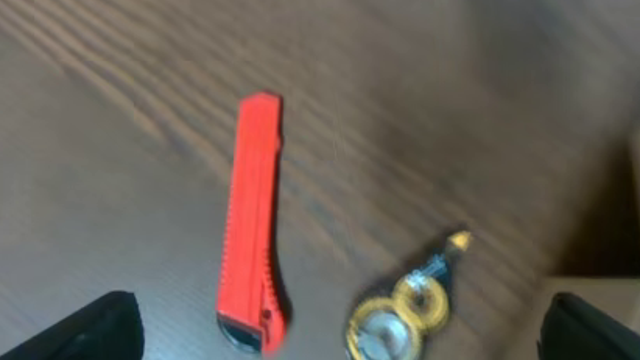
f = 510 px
**Would you say pixel [38, 88] lies more than 70 centimetres from where the camera is? (Y/N)**
N

**Quick sanity check: pixel [527, 172] more than 40 centimetres out from the camera? (Y/N)**
N

**is pixel [497, 184] further away than 50 centimetres from cam
(Y/N)**
N

**For this image, determine the depth of pixel [427, 192]. Use centimeters. Number only.**
30.5

**What distance is pixel [559, 159] from the camera at, in centimeters? Number only.**
31.0

